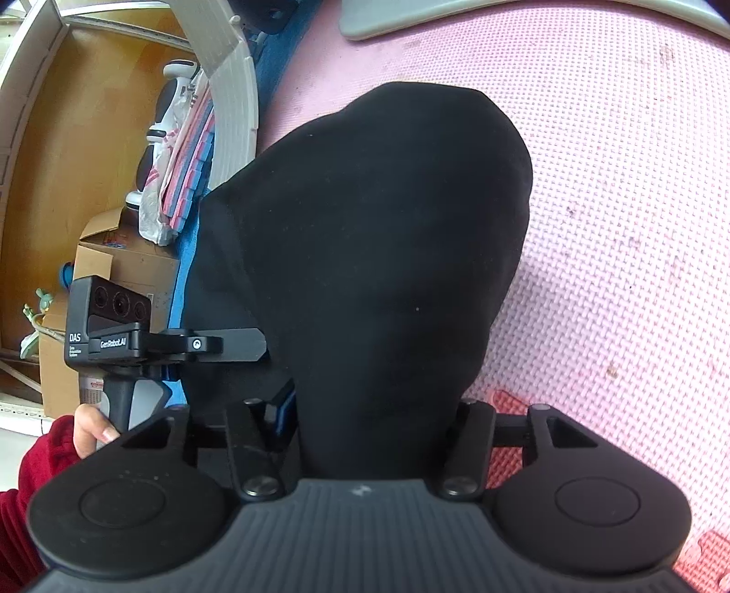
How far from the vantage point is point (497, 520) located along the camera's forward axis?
0.047 meters

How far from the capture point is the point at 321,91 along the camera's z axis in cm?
38.1

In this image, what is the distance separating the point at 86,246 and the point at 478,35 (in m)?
0.873

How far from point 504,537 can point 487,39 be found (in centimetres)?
32.1

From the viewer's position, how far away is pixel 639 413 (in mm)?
121

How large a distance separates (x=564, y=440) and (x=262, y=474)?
0.076 metres

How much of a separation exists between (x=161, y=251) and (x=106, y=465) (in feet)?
2.968

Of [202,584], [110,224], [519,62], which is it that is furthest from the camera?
[110,224]

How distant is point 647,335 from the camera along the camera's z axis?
0.410ft

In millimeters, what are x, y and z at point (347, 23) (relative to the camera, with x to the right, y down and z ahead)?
(-26, -382, 325)

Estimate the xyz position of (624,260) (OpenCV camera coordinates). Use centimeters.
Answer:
(13.1, -2.7, 13.6)

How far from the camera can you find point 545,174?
168 millimetres

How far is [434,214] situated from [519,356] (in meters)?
0.124

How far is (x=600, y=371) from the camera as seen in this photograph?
140 millimetres

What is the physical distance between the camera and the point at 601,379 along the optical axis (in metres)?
0.139

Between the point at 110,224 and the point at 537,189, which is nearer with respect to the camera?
the point at 537,189

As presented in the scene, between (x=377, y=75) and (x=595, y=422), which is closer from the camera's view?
(x=595, y=422)

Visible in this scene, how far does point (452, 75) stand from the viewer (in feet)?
0.748

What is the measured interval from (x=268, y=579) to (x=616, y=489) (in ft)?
0.208

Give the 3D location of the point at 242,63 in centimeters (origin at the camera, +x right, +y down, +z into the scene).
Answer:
(-17.4, -34.6, 35.2)

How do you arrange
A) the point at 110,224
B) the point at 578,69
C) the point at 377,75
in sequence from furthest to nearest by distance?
the point at 110,224
the point at 377,75
the point at 578,69

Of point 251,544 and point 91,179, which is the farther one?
point 91,179

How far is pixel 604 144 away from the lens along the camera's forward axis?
0.143m
